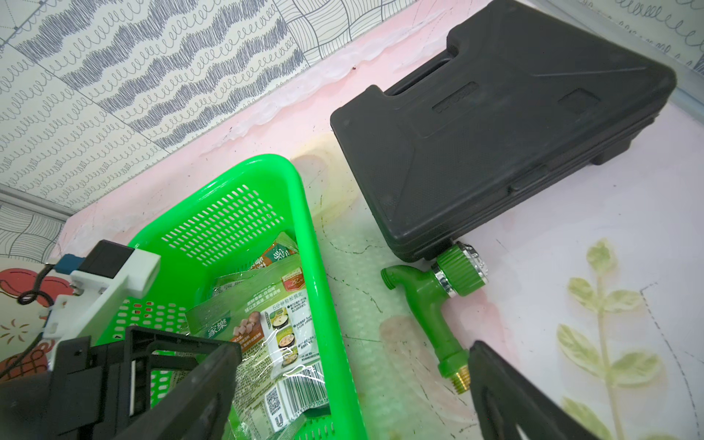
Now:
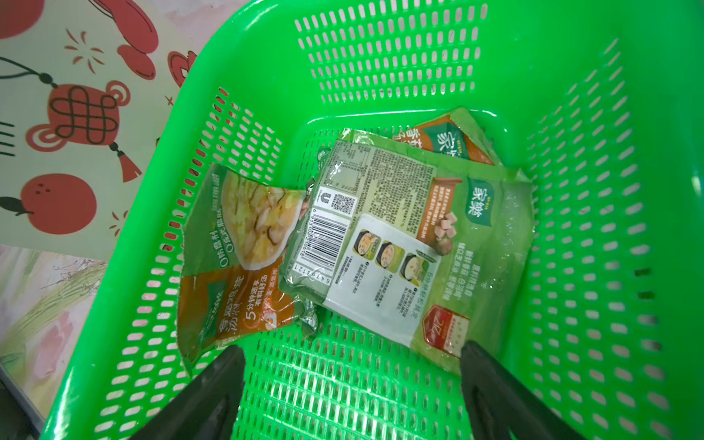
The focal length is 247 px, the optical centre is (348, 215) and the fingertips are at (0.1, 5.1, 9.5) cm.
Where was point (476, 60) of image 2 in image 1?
[272, 208]
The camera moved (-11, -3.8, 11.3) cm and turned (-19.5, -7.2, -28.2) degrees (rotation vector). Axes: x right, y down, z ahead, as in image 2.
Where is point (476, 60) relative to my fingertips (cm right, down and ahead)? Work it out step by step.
Match in image 1: (272, 208)
Lens distortion: small
With the camera's turn undone = (272, 208) rotated by (19.5, 7.2, 28.2) degrees = (333, 93)
Disparity in x = 333 - 476 = -143 px
Pixels from centre = 333 - 348 = -15 px
Depth = (focal length * move right - pixels from centre * move ahead) / disparity = (247 * (-11) - (-15) * 11.3) / (-143) = (-2717 - (-169.5)) / (-143) = -2547.5 / (-143) = 17.8 cm
Right of the camera ≈ 9.2 cm
Down from the camera ≈ -10.4 cm
Offset = (right, down, depth) - fingertips = (9.2, -10.4, 17.8) - (0.1, 5.1, 9.5) = (9.1, -15.5, 8.3) cm
Would closing now pinch that exact spot? no
